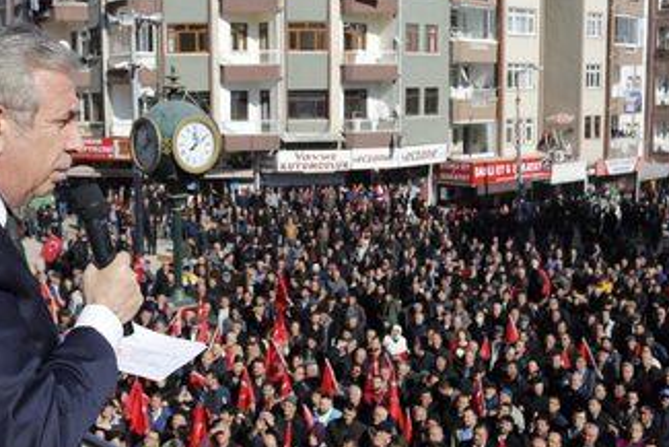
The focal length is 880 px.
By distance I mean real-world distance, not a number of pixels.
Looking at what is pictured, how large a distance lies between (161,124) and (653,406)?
7304mm

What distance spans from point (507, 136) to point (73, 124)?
153 ft

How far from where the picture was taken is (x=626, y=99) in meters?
51.8

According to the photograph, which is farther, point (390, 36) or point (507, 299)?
point (390, 36)

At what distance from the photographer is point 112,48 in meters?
37.7

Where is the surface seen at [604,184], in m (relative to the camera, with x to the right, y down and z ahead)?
(14.72, -2.23, 51.16)

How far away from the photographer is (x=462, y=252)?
2275 cm

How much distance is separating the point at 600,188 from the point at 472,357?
38687 mm

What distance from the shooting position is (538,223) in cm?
2756

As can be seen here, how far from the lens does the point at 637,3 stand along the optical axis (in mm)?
53783

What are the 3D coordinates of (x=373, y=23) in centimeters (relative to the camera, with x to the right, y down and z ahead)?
(170, -891, 3948)

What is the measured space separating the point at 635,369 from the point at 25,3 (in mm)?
35135

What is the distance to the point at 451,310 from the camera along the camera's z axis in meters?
15.4

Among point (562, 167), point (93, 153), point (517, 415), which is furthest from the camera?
point (562, 167)

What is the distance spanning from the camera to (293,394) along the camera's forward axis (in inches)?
418

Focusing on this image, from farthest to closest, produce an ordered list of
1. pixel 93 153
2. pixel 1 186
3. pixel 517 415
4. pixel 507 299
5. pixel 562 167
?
pixel 562 167, pixel 93 153, pixel 507 299, pixel 517 415, pixel 1 186

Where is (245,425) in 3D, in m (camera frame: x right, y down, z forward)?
(-0.96, 2.16, 9.52)

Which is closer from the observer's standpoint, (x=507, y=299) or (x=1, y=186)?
(x=1, y=186)

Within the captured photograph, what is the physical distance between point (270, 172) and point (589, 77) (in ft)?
72.3

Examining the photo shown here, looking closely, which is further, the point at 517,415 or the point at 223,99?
the point at 223,99

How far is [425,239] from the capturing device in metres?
23.8

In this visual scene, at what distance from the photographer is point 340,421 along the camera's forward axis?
9939 mm

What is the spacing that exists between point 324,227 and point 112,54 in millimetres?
17499
